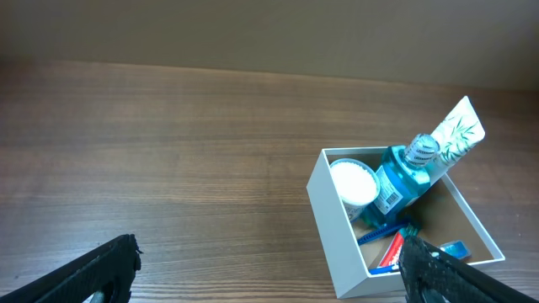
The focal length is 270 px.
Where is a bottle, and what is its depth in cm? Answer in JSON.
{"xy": [401, 172], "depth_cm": 36.7}
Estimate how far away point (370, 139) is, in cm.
58.1
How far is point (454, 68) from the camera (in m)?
0.719
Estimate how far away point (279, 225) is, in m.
0.429
